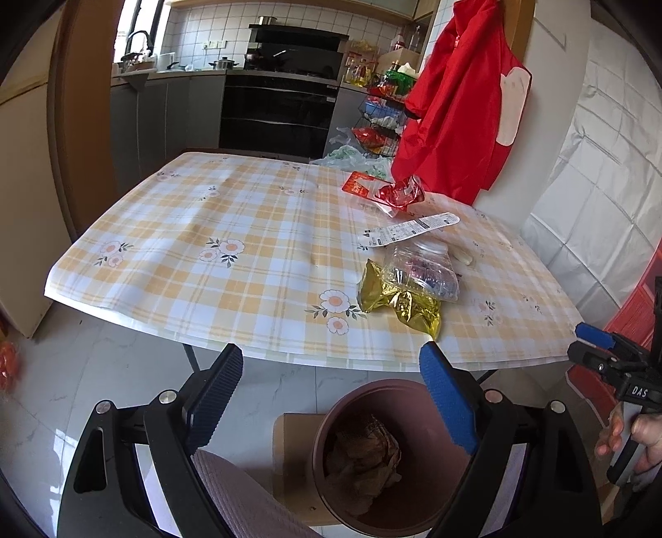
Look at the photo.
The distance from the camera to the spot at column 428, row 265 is 1.1 feet.
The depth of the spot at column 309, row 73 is 5.7 feet.
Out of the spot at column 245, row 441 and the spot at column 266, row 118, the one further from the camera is the spot at column 266, row 118.
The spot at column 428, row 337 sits 1.0 feet from the camera.
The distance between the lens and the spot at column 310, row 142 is 6.2 feet.
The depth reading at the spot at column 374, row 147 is 4.6 feet.
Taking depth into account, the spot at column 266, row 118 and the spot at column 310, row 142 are 1.4 feet apart.
